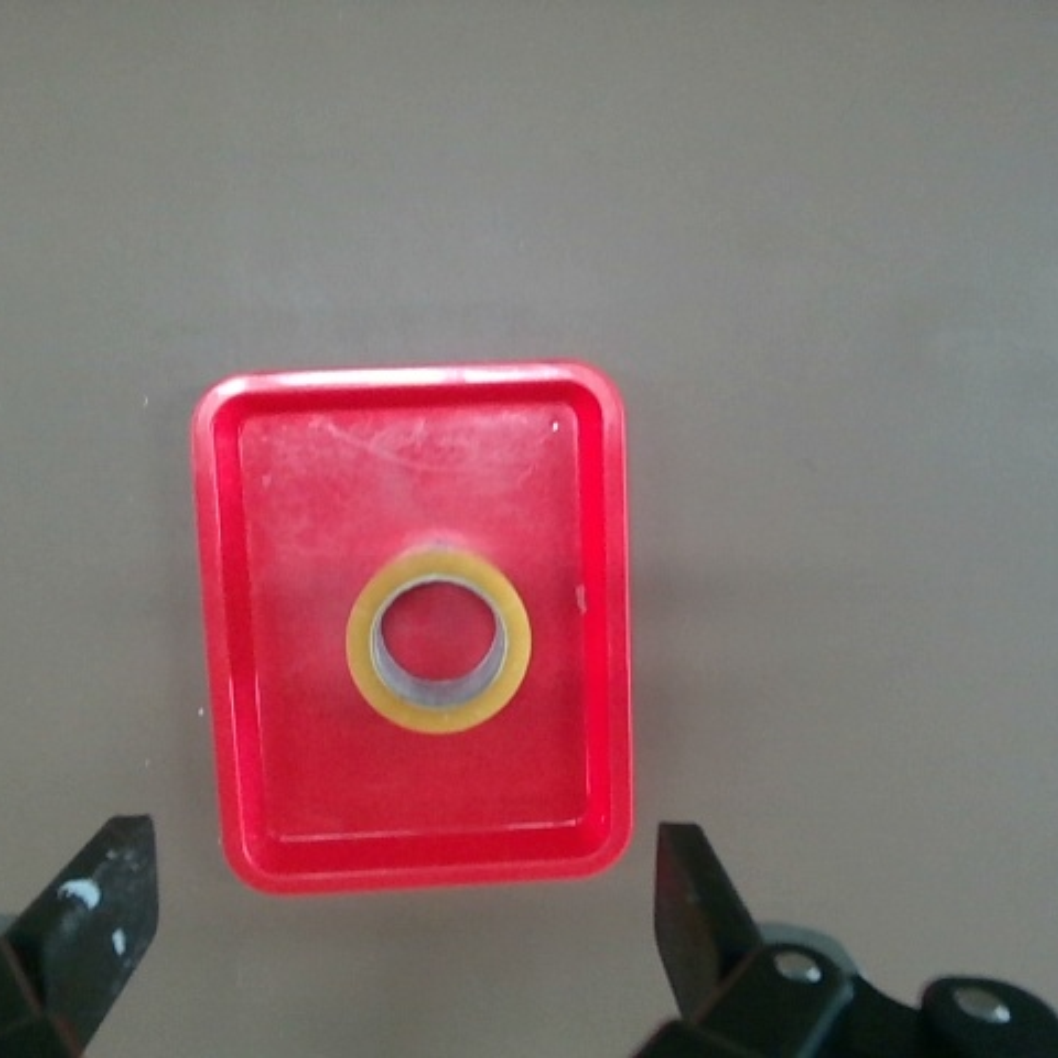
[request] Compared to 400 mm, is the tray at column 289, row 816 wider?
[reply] No
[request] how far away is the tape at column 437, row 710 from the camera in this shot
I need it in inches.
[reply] 20.5
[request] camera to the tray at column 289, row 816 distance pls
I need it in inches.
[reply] 22.6
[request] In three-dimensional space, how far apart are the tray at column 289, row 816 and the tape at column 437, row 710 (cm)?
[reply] 14.2
